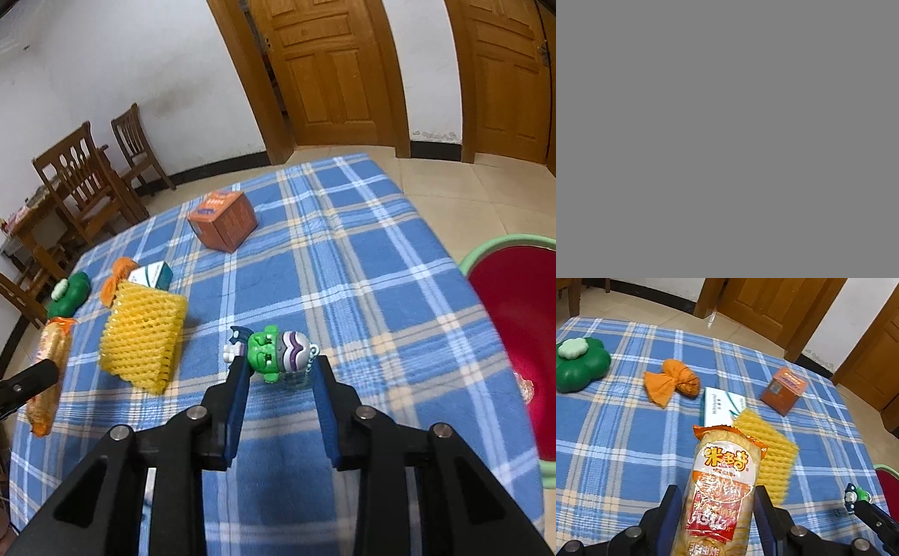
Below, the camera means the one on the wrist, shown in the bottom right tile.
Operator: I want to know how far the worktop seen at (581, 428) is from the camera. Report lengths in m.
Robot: Approximately 0.18 m.
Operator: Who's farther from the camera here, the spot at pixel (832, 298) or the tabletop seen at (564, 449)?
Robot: The spot at pixel (832, 298) sits farther back.
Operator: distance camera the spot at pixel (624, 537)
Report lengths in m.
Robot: Its depth is about 0.07 m.
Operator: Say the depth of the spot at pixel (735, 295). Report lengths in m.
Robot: Its depth is about 1.83 m.
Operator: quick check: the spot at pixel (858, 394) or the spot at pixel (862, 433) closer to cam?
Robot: The nearer one is the spot at pixel (862, 433).
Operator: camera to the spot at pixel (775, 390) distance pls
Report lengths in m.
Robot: That's 0.28 m.
